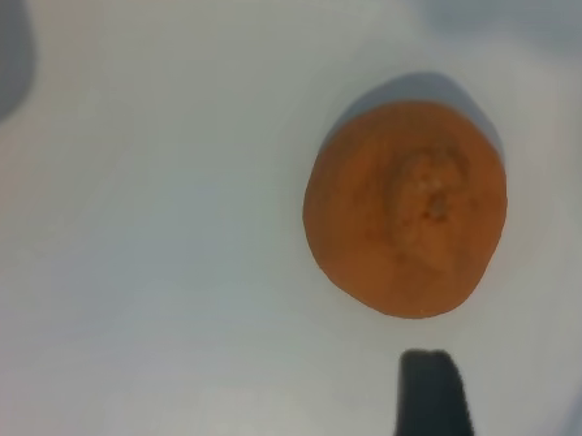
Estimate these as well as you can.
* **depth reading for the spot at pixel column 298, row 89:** 33 centimeters
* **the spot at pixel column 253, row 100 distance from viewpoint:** 33 centimeters
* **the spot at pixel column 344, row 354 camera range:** 35 centimeters
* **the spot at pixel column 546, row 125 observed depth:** 35 centimeters
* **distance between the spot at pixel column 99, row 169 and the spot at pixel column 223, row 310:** 9 centimeters
